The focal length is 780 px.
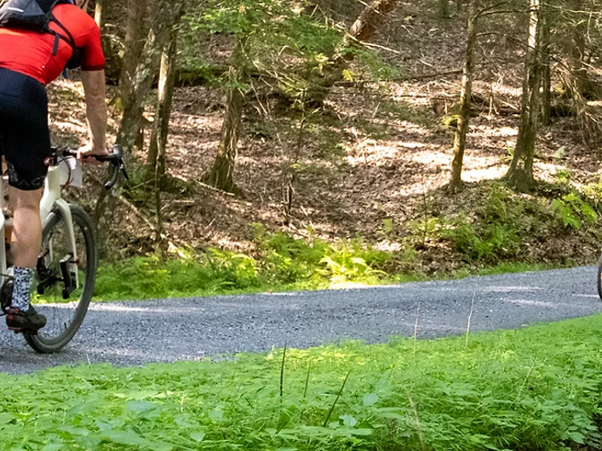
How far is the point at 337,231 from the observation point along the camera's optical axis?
51.7 ft

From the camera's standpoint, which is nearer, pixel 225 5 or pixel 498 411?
pixel 498 411

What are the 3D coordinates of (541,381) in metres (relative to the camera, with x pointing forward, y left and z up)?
(4.31, -1.33, -0.87)

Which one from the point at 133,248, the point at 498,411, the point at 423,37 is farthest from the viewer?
the point at 423,37

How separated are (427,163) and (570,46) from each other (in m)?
4.13

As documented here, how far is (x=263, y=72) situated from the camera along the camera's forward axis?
1346 cm

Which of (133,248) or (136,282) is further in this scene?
(133,248)

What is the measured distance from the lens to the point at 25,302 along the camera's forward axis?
445 centimetres

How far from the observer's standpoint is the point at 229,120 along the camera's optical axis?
15.4 meters

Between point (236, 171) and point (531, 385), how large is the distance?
13.8m

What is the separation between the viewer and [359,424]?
120 inches

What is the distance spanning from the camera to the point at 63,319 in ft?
17.2

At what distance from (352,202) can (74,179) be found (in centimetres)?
1242

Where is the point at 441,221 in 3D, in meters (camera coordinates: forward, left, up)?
(15.68, -2.83, 0.08)

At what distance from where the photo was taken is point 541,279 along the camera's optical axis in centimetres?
1165

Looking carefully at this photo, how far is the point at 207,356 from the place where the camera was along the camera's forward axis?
5.45 m

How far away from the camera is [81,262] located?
532 cm

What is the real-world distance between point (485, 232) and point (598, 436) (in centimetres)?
1177

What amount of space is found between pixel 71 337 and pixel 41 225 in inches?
40.0

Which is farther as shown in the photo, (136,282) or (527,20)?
(527,20)

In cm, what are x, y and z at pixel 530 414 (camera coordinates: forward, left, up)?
(381, -113, -93)

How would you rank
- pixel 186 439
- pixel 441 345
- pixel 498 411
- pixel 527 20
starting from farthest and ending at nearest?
pixel 527 20, pixel 441 345, pixel 498 411, pixel 186 439

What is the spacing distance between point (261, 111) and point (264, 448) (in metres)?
13.0
